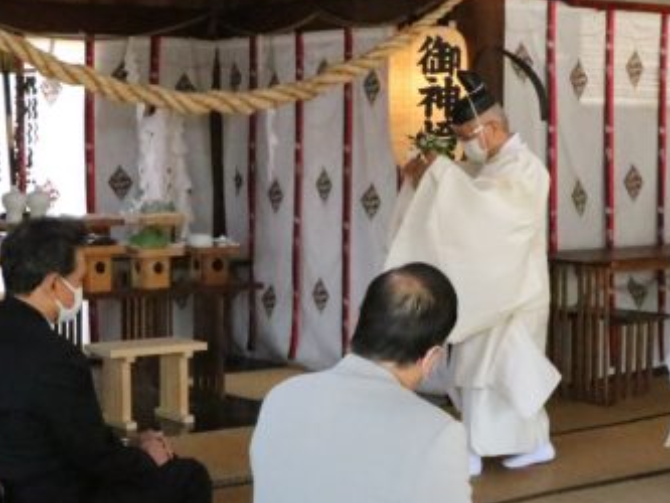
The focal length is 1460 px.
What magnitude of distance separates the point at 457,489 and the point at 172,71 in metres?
6.62

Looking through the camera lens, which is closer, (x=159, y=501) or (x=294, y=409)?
(x=294, y=409)

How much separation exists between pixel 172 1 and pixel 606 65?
254cm

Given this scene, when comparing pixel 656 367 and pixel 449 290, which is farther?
pixel 656 367

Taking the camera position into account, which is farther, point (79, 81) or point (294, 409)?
point (79, 81)

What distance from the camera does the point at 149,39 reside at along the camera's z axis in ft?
27.8

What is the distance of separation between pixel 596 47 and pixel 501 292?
2401mm

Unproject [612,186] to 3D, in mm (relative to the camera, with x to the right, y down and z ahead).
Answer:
(1477, -346, 7792)

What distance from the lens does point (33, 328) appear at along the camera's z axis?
335cm

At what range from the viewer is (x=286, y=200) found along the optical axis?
27.2 ft

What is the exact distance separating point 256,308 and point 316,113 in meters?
1.28

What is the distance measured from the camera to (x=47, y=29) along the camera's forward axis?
816 centimetres

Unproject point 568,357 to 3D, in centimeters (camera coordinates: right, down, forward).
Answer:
(116, 53, 725)

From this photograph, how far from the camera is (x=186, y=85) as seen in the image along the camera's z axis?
8.66 metres

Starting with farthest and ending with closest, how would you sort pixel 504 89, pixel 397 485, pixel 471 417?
pixel 504 89 → pixel 471 417 → pixel 397 485

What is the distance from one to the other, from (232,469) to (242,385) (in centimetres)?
201

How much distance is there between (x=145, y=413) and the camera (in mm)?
6939

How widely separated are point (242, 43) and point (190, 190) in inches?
36.5

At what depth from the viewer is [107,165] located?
851 centimetres

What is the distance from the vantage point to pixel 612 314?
706 centimetres

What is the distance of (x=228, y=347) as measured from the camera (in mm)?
8772

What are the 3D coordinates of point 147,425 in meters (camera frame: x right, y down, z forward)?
(-0.86, 0.80, 6.66)

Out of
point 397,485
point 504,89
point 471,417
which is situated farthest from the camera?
point 504,89
